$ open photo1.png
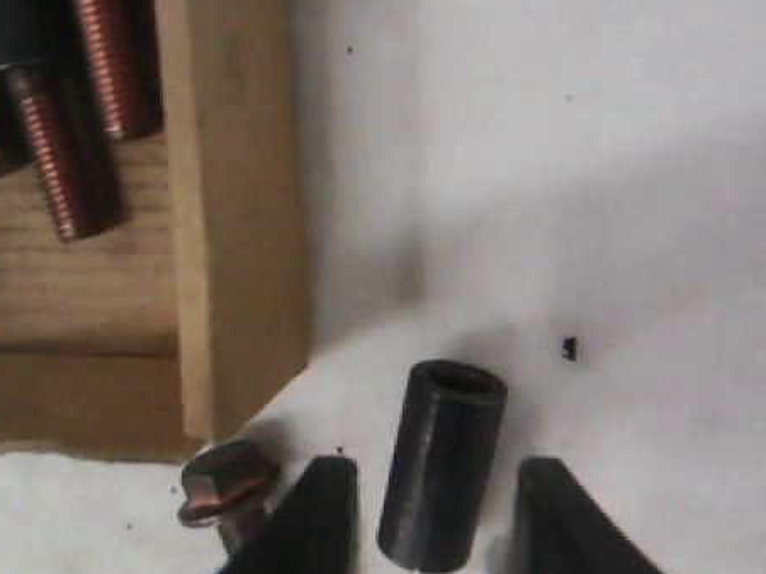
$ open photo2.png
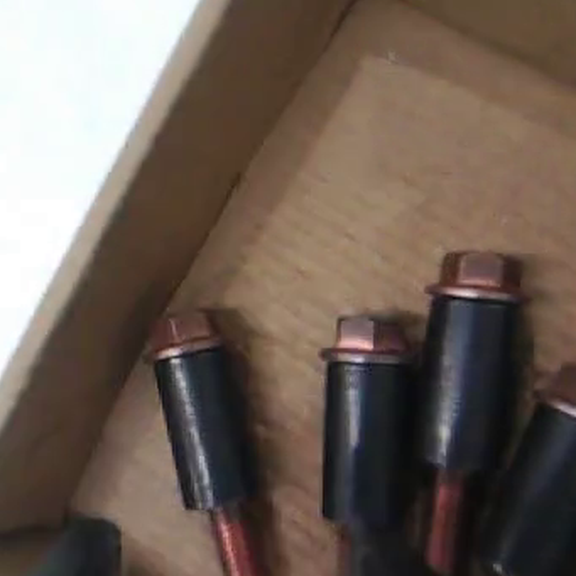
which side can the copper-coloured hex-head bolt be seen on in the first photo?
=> left
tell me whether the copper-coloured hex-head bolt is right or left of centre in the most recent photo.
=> right
